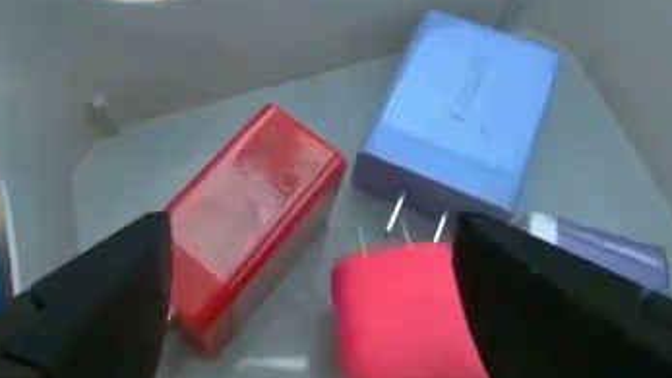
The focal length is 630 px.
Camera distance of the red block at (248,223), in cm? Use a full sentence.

The range from the camera to the red block at (248,223) is 14.8 centimeters.

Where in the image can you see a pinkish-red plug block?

(405,347)

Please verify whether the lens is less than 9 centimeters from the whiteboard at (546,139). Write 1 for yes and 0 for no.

No whiteboard in view, so I can't say.

